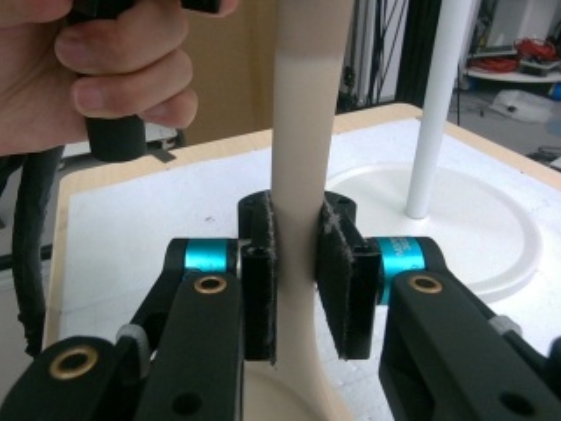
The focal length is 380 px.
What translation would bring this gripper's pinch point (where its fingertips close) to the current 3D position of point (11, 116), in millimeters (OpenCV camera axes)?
(-117, -47, 42)

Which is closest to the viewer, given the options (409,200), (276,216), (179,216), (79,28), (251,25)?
(276,216)

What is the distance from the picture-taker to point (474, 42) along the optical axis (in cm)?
268.2

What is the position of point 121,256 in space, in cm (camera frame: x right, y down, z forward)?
(-15.2, 4.4, 35.3)

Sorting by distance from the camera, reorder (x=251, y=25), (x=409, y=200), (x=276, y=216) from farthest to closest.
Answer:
(x=251, y=25)
(x=409, y=200)
(x=276, y=216)

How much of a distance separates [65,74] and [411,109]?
597mm

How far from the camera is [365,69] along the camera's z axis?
4.275ft

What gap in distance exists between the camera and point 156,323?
0.229 ft

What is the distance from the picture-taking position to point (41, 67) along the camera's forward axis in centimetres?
14.9

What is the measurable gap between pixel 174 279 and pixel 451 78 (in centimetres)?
29.4

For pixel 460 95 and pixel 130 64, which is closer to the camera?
pixel 130 64

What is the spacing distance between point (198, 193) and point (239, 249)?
1.219ft

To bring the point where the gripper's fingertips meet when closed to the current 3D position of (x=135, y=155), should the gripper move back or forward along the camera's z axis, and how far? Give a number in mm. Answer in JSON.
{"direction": "forward", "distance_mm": 55}

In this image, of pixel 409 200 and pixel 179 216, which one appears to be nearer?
pixel 409 200

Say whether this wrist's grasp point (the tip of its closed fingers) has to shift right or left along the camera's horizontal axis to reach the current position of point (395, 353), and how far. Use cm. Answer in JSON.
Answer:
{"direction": "right", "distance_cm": 2.1}

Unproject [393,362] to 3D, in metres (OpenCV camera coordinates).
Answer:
(0.022, 0.029, 0.075)

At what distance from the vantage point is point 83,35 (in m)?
0.129

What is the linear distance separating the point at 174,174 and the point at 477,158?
0.383 meters

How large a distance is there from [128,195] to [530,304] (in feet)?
1.331

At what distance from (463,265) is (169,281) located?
0.299 m

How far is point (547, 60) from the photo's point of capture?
2.504 meters

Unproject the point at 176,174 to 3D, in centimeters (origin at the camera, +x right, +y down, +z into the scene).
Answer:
(-13.4, -4.6, 48.1)

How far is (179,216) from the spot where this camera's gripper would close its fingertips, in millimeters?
312

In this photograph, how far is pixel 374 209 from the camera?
0.391 m

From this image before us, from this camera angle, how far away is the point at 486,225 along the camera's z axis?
36.4 cm

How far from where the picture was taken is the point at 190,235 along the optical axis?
0.377m

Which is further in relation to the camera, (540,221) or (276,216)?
(540,221)
